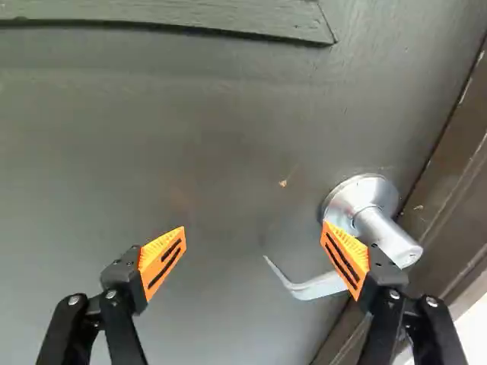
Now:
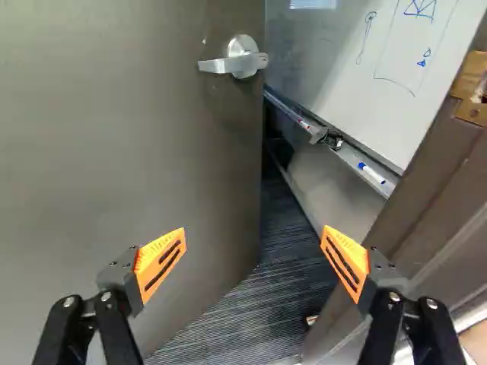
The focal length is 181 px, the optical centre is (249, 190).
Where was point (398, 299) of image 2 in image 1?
on the gripper
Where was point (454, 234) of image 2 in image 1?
hidden
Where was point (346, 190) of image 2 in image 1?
hidden
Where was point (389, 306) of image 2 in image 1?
on the gripper
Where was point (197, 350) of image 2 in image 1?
out of view
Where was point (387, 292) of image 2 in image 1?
on the gripper
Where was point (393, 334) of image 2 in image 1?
on the gripper
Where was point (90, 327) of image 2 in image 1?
on the gripper
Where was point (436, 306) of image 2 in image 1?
on the gripper
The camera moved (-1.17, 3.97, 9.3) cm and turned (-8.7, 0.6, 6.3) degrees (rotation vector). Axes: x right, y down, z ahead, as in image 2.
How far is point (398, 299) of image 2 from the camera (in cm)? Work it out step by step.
Same point in image 1: it moves with the camera, so can't triangulate
Estimated depth ≈ 10.2 cm
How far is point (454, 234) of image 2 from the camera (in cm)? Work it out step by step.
Same point in image 1: hidden, so can't triangulate
Estimated depth ≈ 17.3 cm
